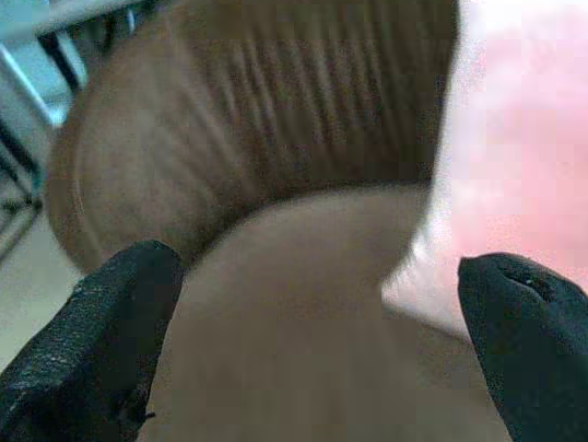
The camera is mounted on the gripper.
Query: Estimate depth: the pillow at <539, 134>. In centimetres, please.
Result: 41 cm.
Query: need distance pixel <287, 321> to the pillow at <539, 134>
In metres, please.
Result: 0.35 m.
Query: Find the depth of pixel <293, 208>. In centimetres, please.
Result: 77 cm.
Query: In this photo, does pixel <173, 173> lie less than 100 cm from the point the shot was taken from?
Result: Yes.
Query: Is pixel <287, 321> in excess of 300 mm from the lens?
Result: Yes.
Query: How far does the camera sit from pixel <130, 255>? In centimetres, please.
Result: 8 cm.
